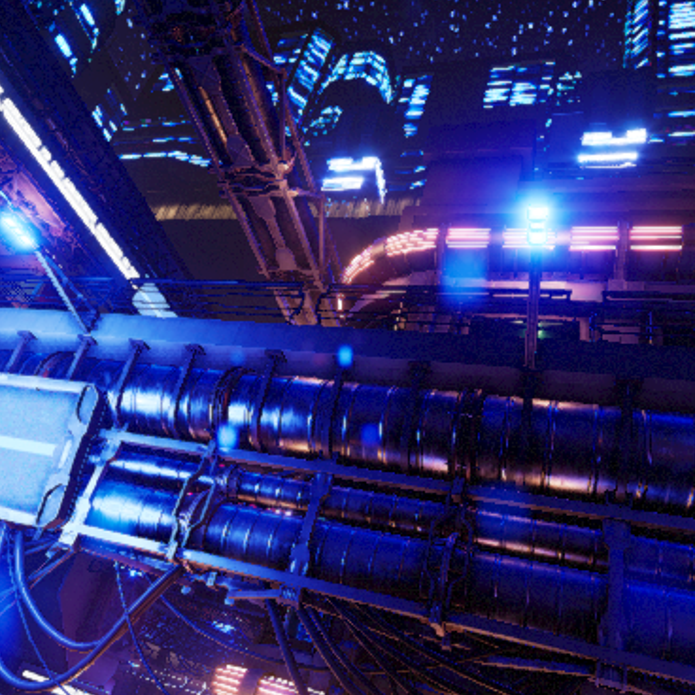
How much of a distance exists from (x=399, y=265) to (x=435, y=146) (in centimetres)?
742

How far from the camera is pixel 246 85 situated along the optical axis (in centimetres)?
1772

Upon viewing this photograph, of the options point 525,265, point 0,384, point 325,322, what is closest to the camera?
point 0,384

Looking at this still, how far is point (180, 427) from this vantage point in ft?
41.9

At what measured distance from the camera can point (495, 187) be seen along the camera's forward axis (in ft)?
77.2

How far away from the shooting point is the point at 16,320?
1489cm

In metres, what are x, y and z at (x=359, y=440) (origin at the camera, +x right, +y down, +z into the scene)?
(0.19, 1.81, 11.41)

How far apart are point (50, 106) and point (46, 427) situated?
46.4 m

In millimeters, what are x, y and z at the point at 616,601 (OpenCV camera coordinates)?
(3954, 3810, 9115)

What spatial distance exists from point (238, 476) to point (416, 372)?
454 centimetres

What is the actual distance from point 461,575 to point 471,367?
366 centimetres

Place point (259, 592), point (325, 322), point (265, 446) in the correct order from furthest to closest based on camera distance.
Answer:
point (325, 322)
point (265, 446)
point (259, 592)

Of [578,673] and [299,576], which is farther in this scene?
[299,576]

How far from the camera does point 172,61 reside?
17.6 m

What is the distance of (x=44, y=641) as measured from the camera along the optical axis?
94.6 ft

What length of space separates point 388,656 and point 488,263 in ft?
40.4

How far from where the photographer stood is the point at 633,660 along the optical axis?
8646mm

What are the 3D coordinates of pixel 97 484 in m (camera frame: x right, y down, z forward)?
(-5.40, 2.96, 12.36)

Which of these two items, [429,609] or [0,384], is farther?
[0,384]

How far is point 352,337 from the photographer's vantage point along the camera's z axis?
12.2 meters

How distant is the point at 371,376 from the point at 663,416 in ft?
17.1

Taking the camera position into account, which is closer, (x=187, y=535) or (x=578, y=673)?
(x=578, y=673)

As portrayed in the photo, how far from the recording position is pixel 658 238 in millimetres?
17585
